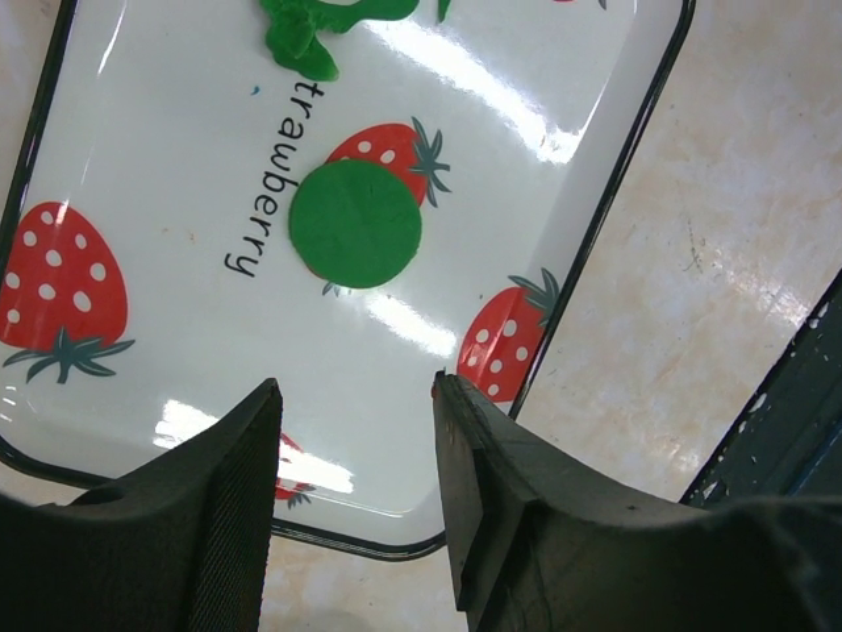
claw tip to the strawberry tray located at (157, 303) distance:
6.5 in
